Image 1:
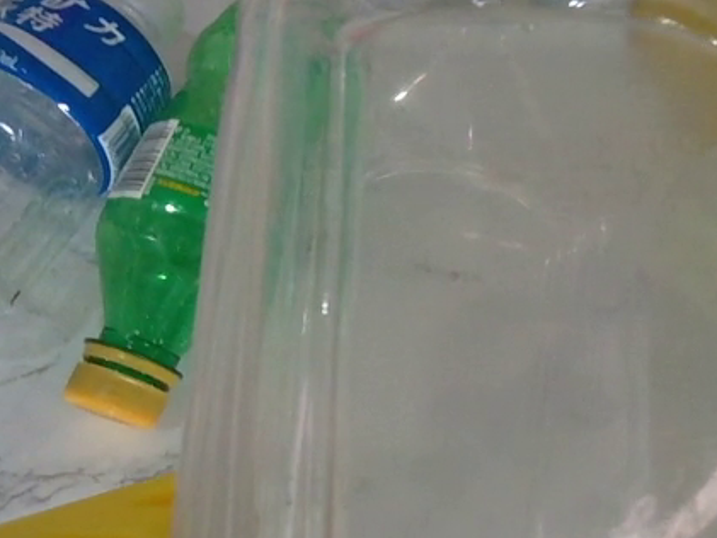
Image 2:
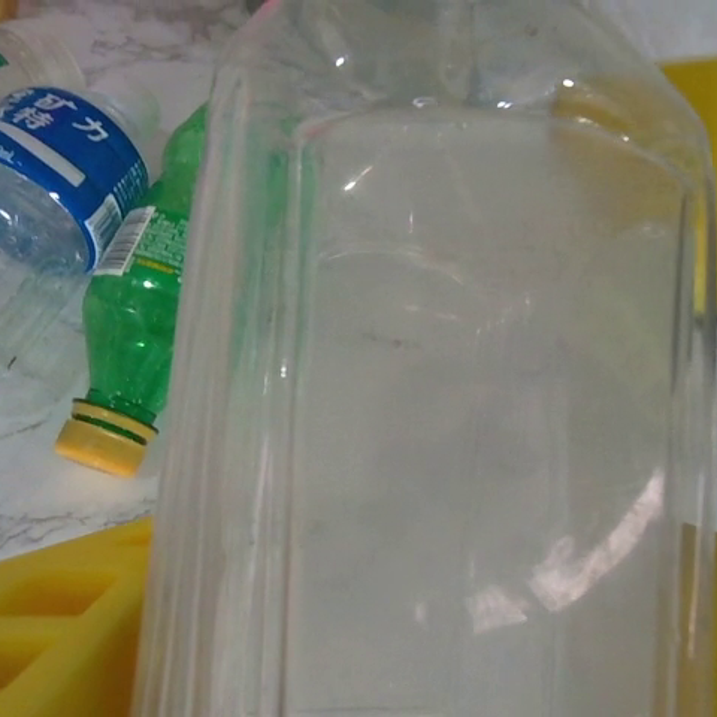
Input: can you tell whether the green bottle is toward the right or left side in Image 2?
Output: left
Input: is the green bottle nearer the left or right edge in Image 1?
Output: left
